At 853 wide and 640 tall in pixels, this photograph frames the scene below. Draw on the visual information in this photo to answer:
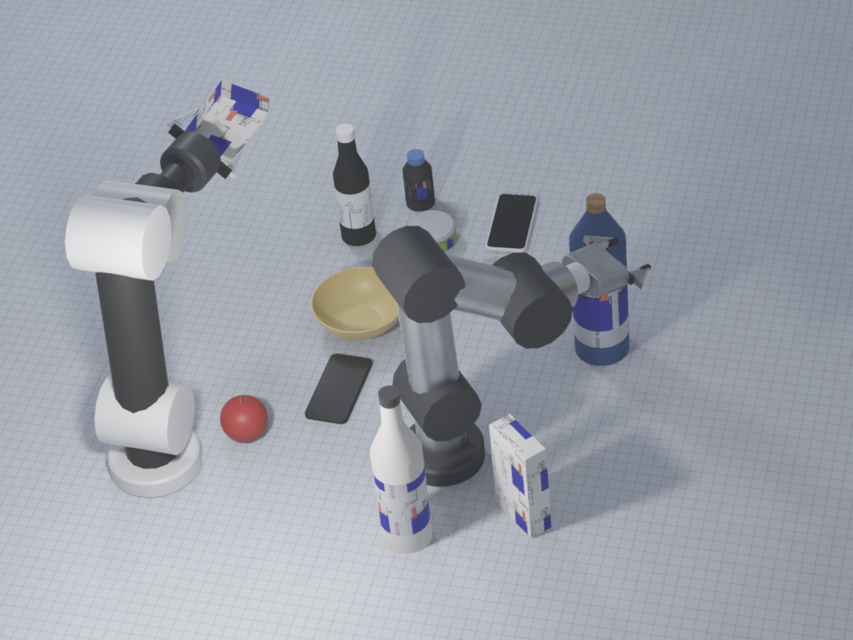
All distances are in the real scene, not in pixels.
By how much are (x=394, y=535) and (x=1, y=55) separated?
5.005 ft

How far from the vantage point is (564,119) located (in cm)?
429.0

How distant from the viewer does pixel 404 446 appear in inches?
135.08

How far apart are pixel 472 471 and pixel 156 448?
0.482m

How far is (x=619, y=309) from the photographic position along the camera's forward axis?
3753 mm

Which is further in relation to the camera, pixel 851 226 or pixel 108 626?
pixel 851 226

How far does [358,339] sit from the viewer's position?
152.69 inches

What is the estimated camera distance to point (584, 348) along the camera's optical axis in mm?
3810

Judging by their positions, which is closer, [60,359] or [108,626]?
[108,626]

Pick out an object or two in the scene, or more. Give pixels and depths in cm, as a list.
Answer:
- phone (338, 388): 382.1 cm

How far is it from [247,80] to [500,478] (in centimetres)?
120.2

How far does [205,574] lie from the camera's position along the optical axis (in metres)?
3.567

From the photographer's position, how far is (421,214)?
4.076 metres

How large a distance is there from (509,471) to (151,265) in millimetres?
603

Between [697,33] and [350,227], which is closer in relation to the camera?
[350,227]

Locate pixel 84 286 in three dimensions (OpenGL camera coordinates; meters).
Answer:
(-0.580, 0.056, -4.063)

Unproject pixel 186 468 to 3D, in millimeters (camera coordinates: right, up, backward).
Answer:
(-369, -229, -3685)

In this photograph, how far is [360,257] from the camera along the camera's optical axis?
159.85 inches
